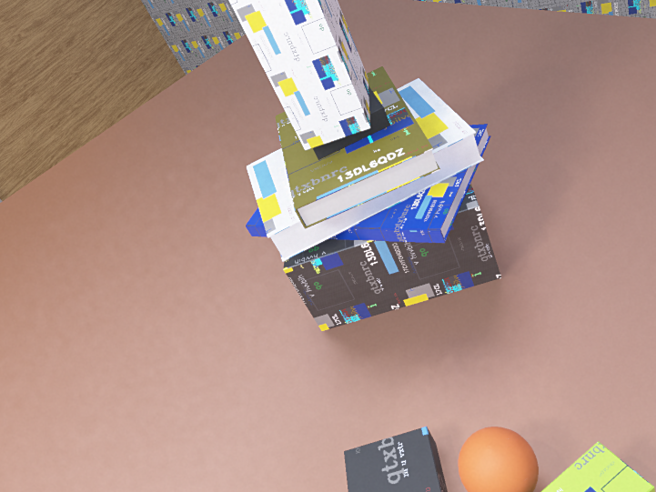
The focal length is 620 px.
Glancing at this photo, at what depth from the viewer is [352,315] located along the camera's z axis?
0.643m

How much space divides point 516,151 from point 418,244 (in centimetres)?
24.9

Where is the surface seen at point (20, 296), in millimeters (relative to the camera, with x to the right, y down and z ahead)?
(-486, 79, 976)

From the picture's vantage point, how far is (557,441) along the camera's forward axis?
0.473 meters

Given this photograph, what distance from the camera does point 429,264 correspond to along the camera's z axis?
0.599m

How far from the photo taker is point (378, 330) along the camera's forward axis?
628mm

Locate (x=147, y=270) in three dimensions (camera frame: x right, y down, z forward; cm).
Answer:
(-25.8, 3.5, 88.3)

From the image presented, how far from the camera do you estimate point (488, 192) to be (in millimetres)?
716

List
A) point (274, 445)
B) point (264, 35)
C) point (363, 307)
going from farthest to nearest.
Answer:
point (363, 307), point (274, 445), point (264, 35)

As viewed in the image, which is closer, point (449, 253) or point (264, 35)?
point (264, 35)

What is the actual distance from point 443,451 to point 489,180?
34.8 cm

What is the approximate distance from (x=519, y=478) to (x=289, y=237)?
0.279 metres

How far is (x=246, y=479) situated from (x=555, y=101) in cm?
59.0

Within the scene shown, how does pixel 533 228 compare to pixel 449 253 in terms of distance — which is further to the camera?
pixel 533 228

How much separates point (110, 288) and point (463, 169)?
0.555 meters

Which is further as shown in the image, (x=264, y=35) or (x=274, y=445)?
(x=274, y=445)

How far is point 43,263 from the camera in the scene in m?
1.026

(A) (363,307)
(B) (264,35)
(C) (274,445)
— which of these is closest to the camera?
(B) (264,35)

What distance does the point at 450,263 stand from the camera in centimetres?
59.9

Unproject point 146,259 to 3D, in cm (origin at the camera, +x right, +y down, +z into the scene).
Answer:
(-26.5, 2.0, 90.5)

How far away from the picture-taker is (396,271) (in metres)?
0.604

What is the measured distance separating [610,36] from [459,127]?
42.9 centimetres

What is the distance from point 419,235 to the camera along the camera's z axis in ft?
1.783
